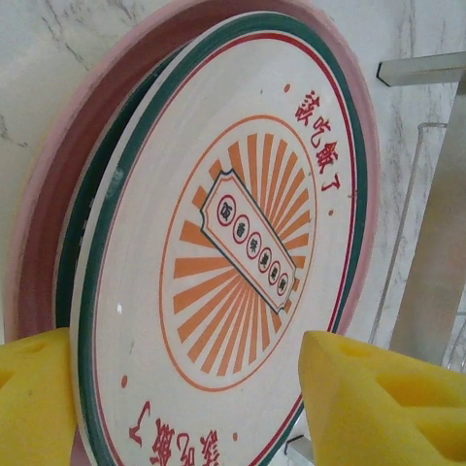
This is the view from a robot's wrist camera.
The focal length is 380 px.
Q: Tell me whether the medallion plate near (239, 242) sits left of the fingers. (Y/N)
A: N.
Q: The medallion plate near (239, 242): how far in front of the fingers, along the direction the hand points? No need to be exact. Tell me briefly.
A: About 6 cm.
